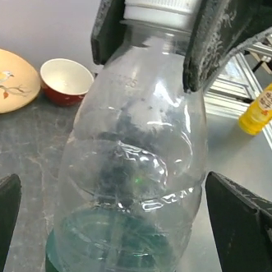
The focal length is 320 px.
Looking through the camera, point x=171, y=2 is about 10.8 cm away.
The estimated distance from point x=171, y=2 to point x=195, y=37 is 1.5 cm.
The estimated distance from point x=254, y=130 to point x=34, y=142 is 58.9 cm.
